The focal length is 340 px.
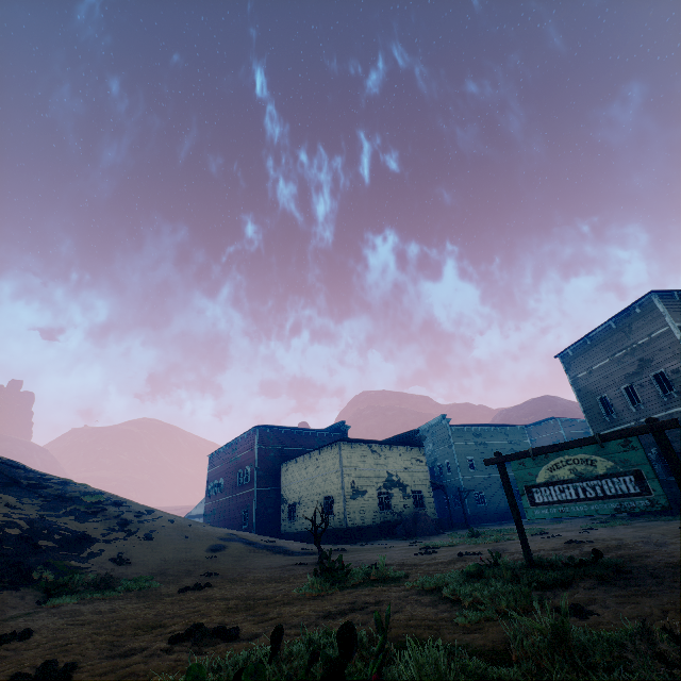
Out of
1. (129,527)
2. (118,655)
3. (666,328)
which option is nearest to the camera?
(118,655)

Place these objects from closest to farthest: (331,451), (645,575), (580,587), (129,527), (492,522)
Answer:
(580,587) → (645,575) → (129,527) → (331,451) → (492,522)

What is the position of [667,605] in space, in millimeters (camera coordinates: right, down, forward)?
(3660, 2970, 3809)

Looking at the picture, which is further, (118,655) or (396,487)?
(396,487)

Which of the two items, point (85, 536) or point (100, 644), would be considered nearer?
point (100, 644)

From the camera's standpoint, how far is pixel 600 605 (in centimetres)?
407

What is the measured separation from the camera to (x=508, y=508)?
1607 inches

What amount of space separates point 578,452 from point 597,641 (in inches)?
171

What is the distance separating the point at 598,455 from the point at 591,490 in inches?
24.8

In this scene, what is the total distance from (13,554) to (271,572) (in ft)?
26.3

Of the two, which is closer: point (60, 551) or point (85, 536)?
point (60, 551)

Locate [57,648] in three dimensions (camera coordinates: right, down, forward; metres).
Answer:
(-3.83, 4.18, 4.62)

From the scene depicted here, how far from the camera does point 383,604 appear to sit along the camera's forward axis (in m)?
5.34

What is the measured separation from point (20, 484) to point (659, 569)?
24.2 metres

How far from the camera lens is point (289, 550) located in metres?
16.0

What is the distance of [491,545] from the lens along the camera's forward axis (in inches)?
495

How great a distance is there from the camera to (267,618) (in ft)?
16.8

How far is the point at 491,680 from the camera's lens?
2428 mm

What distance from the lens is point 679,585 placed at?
15.3ft

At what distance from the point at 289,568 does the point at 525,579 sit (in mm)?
8892

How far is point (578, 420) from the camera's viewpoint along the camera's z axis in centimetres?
5722

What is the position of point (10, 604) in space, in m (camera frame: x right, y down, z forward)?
(-8.04, 6.44, 8.29)

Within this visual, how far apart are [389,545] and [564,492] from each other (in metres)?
13.5
